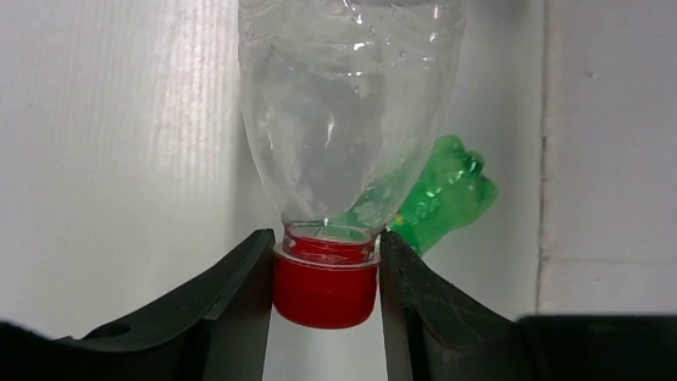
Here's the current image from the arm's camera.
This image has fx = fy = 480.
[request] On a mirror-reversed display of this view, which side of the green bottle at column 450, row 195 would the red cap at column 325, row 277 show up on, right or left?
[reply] right
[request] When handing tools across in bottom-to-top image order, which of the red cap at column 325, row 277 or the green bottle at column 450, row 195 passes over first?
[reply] the red cap
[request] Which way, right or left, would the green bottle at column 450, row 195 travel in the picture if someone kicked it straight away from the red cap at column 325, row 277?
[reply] right
